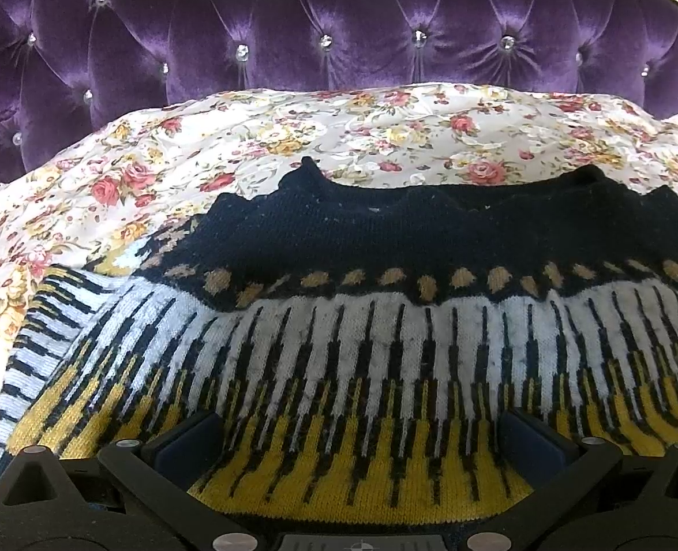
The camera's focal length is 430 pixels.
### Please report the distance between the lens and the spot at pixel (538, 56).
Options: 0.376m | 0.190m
0.376m

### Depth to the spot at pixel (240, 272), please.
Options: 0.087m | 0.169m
0.169m

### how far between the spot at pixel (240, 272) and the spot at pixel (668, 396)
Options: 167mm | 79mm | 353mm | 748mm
167mm

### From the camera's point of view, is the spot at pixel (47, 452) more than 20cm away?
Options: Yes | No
No

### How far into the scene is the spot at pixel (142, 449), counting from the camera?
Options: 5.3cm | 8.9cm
8.9cm

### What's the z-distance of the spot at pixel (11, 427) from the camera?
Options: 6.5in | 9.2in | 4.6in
4.6in

